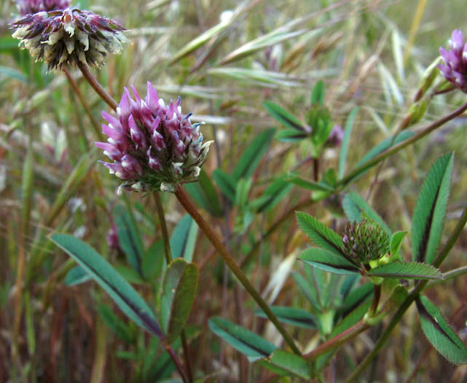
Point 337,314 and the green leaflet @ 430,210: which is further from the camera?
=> point 337,314
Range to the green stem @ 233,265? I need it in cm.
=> 16.5 cm
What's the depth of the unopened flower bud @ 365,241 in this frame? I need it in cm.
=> 16.2 cm
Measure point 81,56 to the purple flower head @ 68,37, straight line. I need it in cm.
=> 0.5 cm
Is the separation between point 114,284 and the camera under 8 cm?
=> no
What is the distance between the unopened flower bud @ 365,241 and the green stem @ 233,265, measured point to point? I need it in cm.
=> 3.0 cm
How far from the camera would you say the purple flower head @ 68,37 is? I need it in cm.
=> 16.4 cm
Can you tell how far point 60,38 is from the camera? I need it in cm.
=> 16.4 cm
